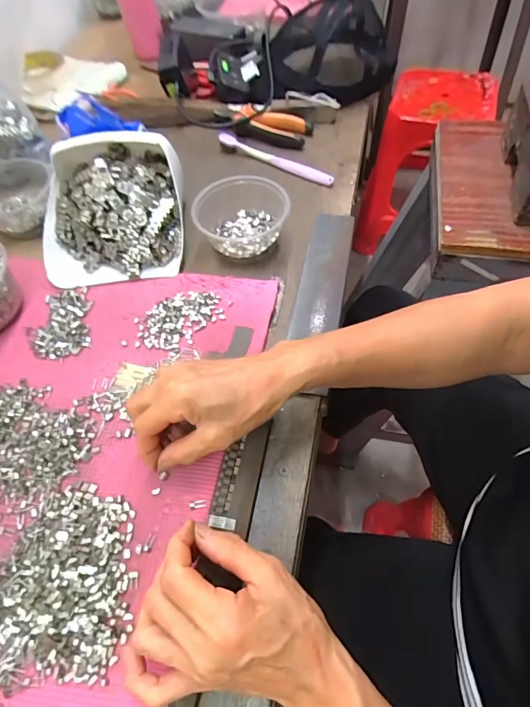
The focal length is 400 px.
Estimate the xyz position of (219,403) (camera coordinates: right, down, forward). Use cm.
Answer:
(-3.1, 3.5, 28.2)

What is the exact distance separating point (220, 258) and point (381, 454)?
746 millimetres

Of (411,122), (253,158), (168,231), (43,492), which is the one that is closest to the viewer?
(43,492)

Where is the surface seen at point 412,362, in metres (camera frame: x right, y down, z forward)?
(0.119, 0.008, 0.318)

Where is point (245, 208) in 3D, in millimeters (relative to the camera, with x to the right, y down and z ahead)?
(-22, -175, 499)

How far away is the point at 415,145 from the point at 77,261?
3.260 feet

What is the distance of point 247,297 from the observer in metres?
0.43

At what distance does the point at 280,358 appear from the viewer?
0.992ft

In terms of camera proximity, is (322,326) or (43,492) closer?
(43,492)

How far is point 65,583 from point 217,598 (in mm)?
133

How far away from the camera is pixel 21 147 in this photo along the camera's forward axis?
0.56 metres

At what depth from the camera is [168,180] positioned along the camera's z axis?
0.51 meters

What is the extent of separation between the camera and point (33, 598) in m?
0.29

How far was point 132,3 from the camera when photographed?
0.74m

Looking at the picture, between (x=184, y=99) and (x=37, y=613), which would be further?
(x=184, y=99)

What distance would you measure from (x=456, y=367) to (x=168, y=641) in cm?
28.5

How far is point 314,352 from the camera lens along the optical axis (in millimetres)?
305

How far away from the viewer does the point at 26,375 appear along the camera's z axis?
40.7 cm

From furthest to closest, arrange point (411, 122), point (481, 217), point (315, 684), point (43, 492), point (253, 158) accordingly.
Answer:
point (411, 122) → point (253, 158) → point (481, 217) → point (43, 492) → point (315, 684)

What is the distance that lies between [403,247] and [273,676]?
822 millimetres

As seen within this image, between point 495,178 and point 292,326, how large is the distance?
1.337ft

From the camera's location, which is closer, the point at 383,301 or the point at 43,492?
the point at 43,492

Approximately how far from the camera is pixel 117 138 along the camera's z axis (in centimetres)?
48.1
